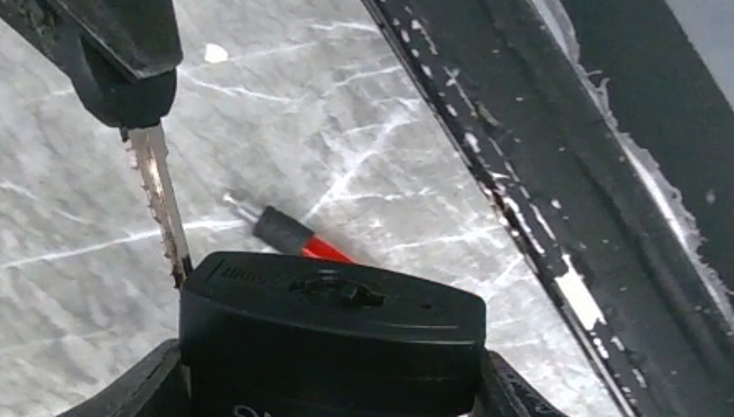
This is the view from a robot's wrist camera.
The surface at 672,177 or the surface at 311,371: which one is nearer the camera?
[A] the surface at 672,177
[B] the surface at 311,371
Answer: B
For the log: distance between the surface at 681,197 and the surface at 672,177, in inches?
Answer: 0.4 inches.
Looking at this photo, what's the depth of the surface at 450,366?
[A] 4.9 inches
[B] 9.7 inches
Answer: A
